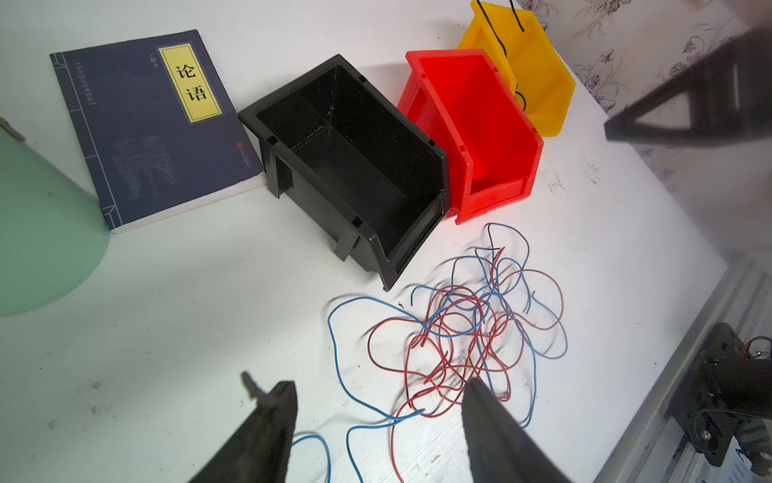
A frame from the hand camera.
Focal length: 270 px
For a straight-on approach to the black plastic bin at pixel 350,158, shift the end effector 36 millimeters left and 23 millimeters up.
For the fingers to line up with the dark blue book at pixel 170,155, the hand should shift 195 millimeters left.
Centering the claw on the red bin at pixel 456,101 means moving it 109 millimeters right and 76 millimeters up.
In the end effector frame, the vertical misalignment between the approach axis and the dark blue book is 39 millimeters up.
The z-distance from the camera to the red bin at pixel 456,101 is 387 millimeters.
